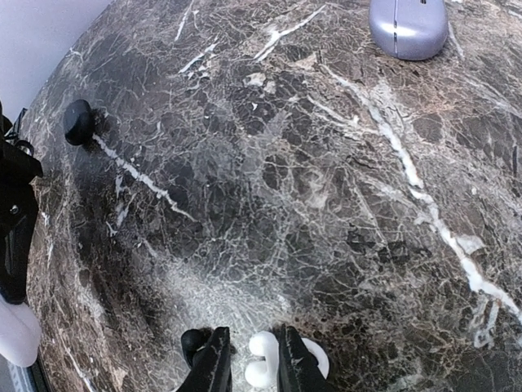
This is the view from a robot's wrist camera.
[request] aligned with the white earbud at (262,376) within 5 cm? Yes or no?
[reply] Yes
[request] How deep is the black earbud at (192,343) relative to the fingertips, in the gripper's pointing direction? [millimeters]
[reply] 20 mm
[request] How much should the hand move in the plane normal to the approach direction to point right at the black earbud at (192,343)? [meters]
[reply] 0.03 m left and 0.03 m down
